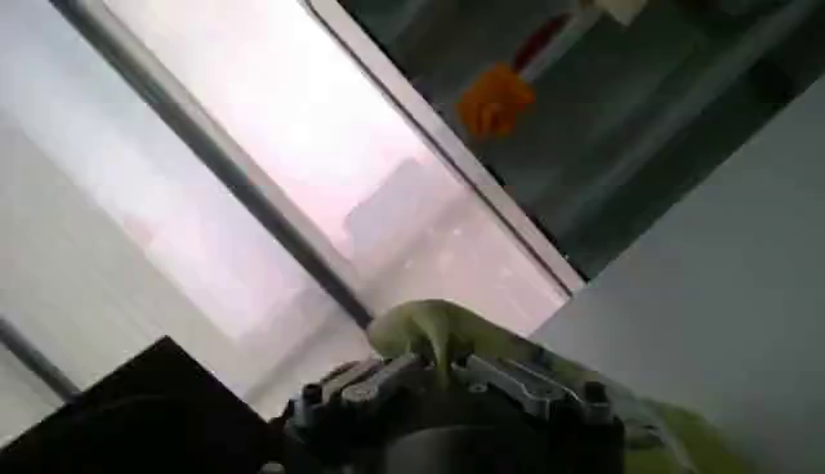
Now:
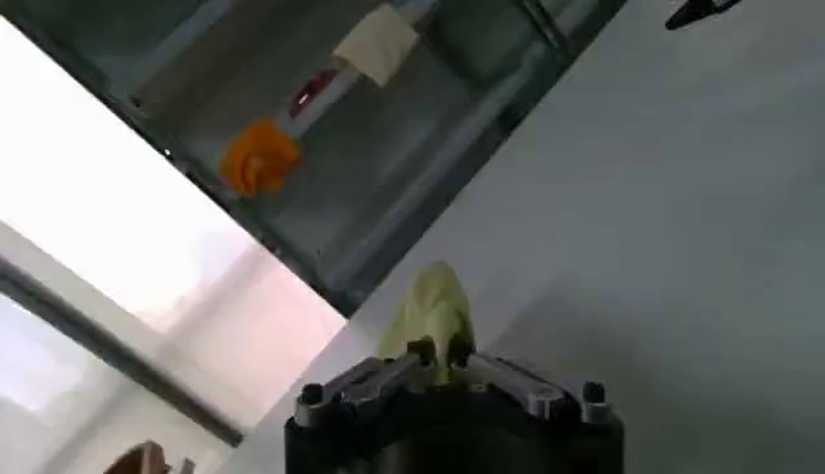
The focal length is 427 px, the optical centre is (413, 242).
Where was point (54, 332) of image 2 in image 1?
[290, 259]
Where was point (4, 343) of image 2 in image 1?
[258, 262]
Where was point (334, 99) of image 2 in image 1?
[570, 42]
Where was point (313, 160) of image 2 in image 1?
[525, 113]
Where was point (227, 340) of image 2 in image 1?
[421, 285]
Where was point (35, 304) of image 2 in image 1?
[280, 233]
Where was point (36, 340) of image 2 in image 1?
[278, 263]
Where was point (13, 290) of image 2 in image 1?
[267, 220]
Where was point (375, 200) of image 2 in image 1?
[588, 156]
